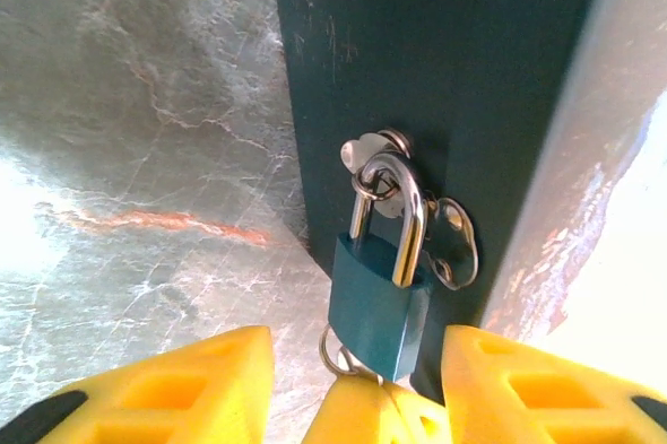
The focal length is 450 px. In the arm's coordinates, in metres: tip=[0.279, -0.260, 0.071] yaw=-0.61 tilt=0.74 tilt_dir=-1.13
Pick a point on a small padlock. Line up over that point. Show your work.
Small padlock: pixel (379, 302)
Spot straight below the gripper: (337, 324)
Offset right in the picture ≈ 0.008 m
Offset up in the picture ≈ 0.007 m
Picture right, in the arm's axes = (cos(yaw), sin(yaw)) = (cos(-0.61), sin(-0.61)) = (0.820, -0.573)
Picture up, in the arm's axes = (-sin(yaw), cos(yaw)) = (0.573, 0.820)
Move = offset right × picture right + offset up × picture up = 0.008 × (0.820, -0.573) + 0.007 × (0.573, 0.820) = (0.011, 0.001) m
Goal = tip + move = (0.279, -0.260) + (0.011, 0.001) = (0.290, -0.259) m
Distance to move = √(0.011² + 0.001²) = 0.011 m
Lined up to begin with (within 0.02 m)? 0.011 < 0.02, so yes
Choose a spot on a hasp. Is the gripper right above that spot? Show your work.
Hasp: pixel (452, 238)
Spot straight below the gripper: (337, 324)
Offset right in the picture ≈ 0.022 m
Offset up in the picture ≈ 0.020 m
Picture right, in the arm's axes = (cos(yaw), sin(yaw)) = (cos(-0.61), sin(-0.61)) = (0.820, -0.573)
Picture up, in the arm's axes = (-sin(yaw), cos(yaw)) = (0.573, 0.820)
Move = offset right × picture right + offset up × picture up = 0.022 × (0.820, -0.573) + 0.020 × (0.573, 0.820) = (0.029, 0.004) m
Goal = tip + move = (0.279, -0.260) + (0.029, 0.004) = (0.308, -0.256) m
Distance to move = √(0.029² + 0.004²) = 0.029 m
Lined up (within 0.02 m)? 0.029 ≥ 0.02, so no
